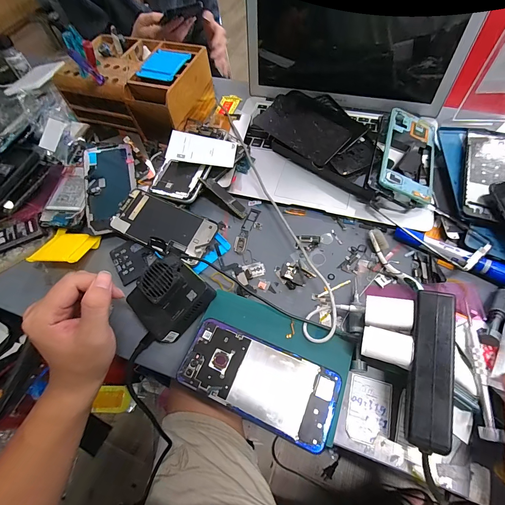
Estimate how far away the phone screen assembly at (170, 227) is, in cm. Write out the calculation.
Edges: (119, 207), (209, 245)
True span across the view: about 13.4 cm
Span in the image = sqrt((209 - 119)^2 + (245 - 207)^2) = 98 px
Focal length: about 290 px
Distance from the camera = focal length * true span / span in the image = 290 * 13.4 / 98 = 39.7 cm
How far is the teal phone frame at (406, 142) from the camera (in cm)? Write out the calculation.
Edges: (424, 118), (409, 202)
True span across the view: about 12.2 cm
Span in the image = sqrt((424 - 409)^2 + (202 - 118)^2) = 85 px
Distance from the camera = focal length * true span / span in the image = 290 * 12.2 / 85 = 41.6 cm
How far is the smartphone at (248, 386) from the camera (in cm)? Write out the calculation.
Edges: (191, 346), (334, 418)
True span across the view: about 16.0 cm
Span in the image = sqrt((334 - 191)^2 + (418 - 346)^2) = 160 px
Distance from the camera = focal length * true span / span in the image = 290 * 16.0 / 160 = 29.0 cm
